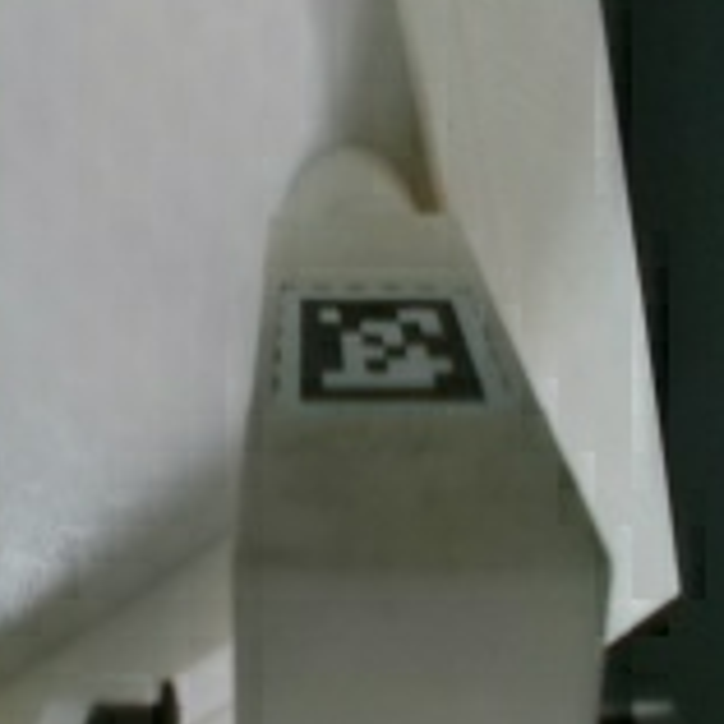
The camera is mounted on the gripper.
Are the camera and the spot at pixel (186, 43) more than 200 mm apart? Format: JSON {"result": false}
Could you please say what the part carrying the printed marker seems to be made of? It looks like plastic
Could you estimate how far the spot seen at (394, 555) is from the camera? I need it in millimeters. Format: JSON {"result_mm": 60}
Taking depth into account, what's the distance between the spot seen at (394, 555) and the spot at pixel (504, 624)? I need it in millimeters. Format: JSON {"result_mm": 10}
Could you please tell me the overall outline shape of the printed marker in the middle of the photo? Four-sided, roughly square
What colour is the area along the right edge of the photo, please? Very dark, nearly black-green
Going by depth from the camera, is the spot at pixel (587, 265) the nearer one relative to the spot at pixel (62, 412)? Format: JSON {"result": true}
